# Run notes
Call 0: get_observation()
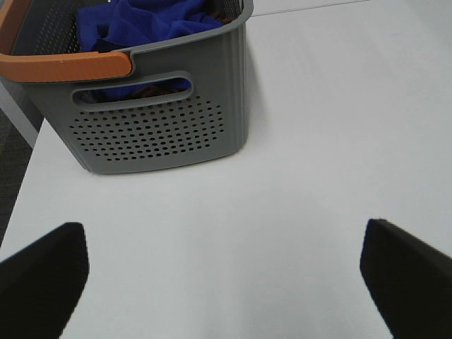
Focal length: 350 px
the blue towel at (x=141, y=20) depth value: 21 inches
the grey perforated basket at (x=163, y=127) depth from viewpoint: 15 inches
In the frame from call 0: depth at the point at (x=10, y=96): 21 inches
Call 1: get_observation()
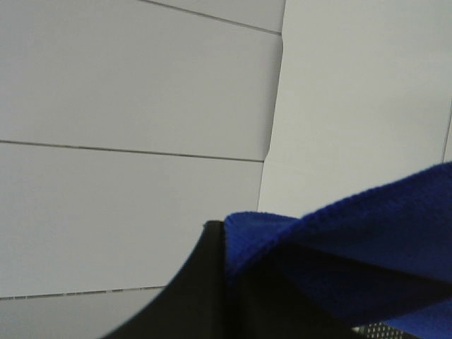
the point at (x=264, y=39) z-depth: 42 inches
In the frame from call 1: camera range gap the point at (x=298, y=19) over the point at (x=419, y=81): 15 inches
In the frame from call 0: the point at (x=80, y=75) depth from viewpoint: 12 inches
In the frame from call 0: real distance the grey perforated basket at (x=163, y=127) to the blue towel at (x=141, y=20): 9 inches
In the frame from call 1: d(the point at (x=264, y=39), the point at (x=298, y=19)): 5 inches
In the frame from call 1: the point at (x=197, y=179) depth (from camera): 40 inches
